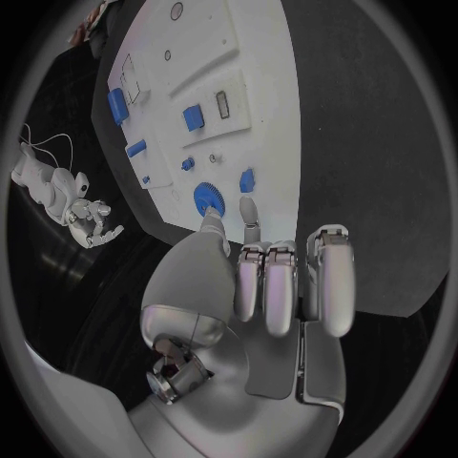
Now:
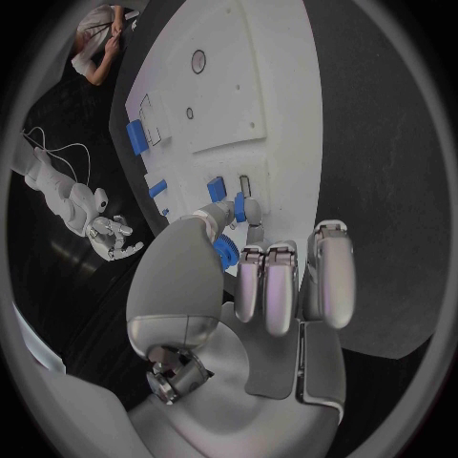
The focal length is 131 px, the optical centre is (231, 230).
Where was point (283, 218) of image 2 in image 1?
[266, 129]
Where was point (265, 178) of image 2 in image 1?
[241, 87]
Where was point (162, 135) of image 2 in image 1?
[141, 88]
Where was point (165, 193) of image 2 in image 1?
[144, 154]
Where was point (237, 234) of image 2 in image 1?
[220, 177]
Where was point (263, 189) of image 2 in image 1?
[241, 99]
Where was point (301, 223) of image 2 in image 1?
[285, 130]
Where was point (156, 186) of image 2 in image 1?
[135, 146]
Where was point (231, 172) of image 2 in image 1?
[207, 94]
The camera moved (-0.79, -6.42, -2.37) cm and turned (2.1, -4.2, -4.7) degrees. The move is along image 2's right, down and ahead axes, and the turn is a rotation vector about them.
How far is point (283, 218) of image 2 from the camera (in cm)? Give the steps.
In image 1: (266, 129)
Lens distortion: too large to triangulate
Estimated depth ~ 14.1 cm
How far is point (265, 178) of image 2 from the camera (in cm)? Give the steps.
In image 1: (241, 87)
Lens distortion: too large to triangulate
Estimated depth ~ 12.3 cm
